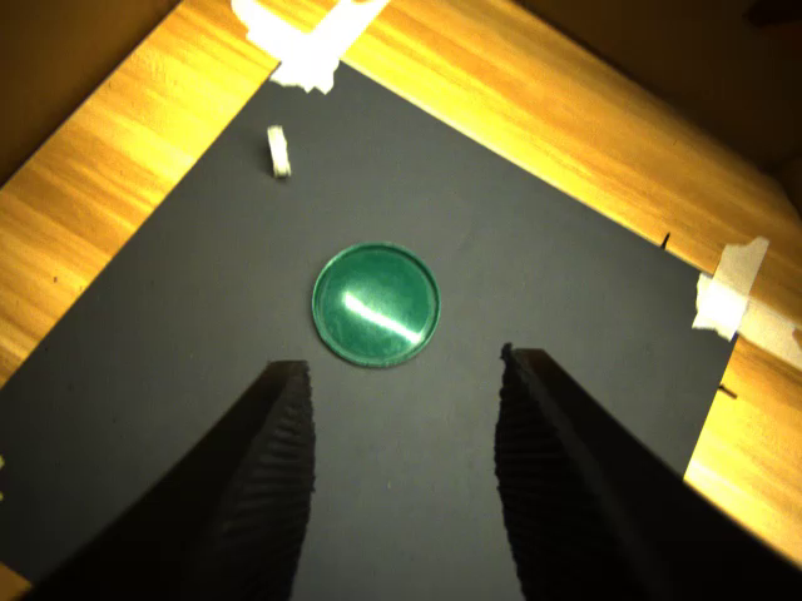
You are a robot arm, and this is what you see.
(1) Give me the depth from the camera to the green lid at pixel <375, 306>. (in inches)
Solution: The green lid at pixel <375, 306> sits about 15.6in away.
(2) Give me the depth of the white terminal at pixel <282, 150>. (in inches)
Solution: The white terminal at pixel <282, 150> sits about 15.5in away.
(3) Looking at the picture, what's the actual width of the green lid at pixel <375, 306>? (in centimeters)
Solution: I'd put it at 6.7cm.
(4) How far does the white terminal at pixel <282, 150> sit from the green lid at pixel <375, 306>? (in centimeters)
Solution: Around 9.3cm.
